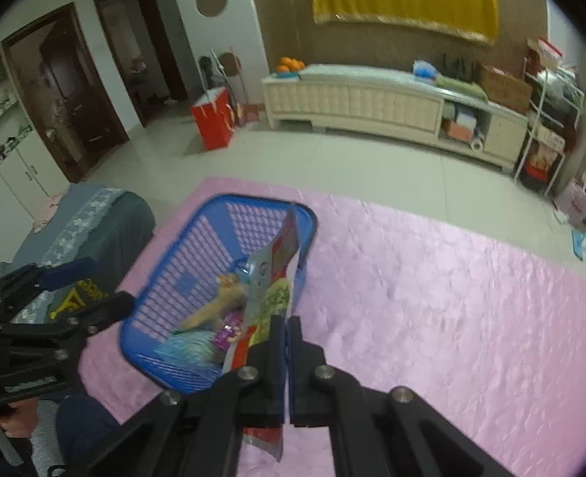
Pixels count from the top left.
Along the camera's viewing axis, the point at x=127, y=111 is 215.4 cm out.
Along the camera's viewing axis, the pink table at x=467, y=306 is 32.5 cm out.
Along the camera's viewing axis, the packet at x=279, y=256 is 15.8 cm out.
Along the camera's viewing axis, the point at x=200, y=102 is 141.1 cm out.
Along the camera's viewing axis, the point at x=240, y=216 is 37.4 cm out.
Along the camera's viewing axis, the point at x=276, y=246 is 16.9 cm out.
